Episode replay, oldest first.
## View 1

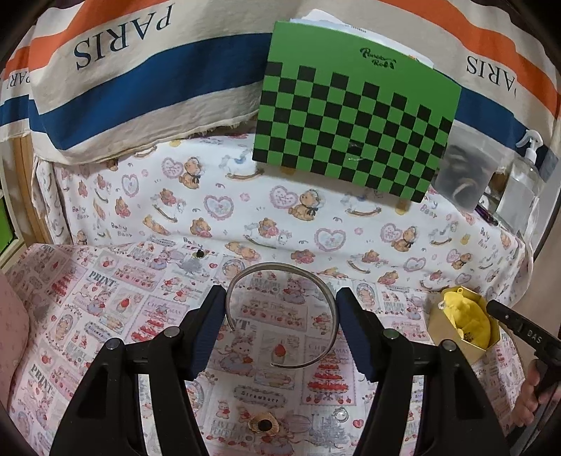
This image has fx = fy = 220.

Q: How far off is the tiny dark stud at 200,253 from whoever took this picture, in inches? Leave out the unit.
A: 10.8
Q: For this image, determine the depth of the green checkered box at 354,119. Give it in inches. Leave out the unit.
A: 5.9
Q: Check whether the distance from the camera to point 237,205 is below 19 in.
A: Yes
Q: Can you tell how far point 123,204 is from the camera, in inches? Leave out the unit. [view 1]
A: 9.6
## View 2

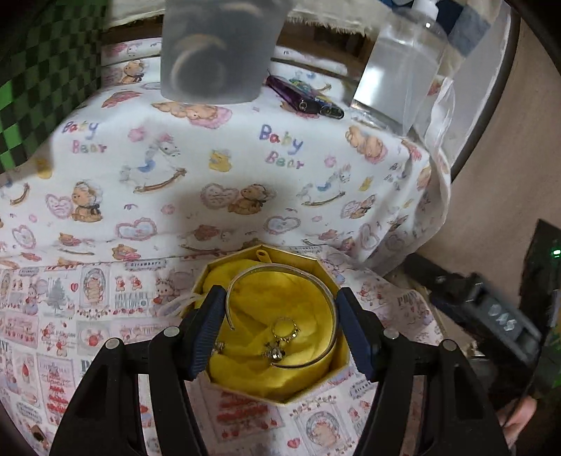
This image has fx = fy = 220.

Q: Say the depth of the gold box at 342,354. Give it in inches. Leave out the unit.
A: 5.2
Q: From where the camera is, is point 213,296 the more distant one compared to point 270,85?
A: No
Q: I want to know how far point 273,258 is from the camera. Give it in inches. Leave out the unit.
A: 7.2
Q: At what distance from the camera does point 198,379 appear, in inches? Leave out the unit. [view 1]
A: 5.6
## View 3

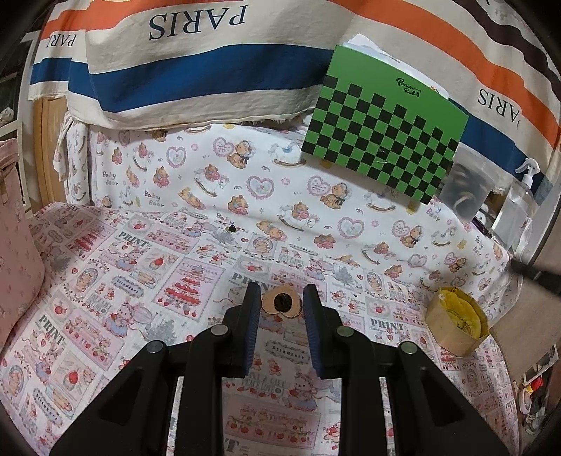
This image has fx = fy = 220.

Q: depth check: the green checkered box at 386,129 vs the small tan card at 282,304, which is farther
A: green checkered box
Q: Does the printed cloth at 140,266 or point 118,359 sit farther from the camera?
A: printed cloth at 140,266
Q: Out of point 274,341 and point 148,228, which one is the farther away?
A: point 148,228
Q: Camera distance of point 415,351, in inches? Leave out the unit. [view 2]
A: 2.4
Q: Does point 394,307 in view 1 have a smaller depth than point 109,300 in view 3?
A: No
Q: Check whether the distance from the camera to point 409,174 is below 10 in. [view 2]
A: Yes
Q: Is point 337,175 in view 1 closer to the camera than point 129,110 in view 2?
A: No
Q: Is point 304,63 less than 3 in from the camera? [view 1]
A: No
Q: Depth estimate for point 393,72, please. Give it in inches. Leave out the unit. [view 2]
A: 5.6
